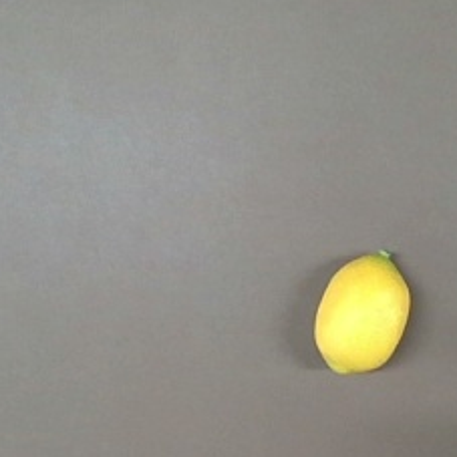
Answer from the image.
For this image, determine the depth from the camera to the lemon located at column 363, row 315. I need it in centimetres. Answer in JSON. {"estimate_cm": 54.1}
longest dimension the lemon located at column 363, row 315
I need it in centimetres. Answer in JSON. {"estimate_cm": 9.3}
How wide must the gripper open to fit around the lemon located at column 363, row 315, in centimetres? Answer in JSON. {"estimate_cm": 5.9}
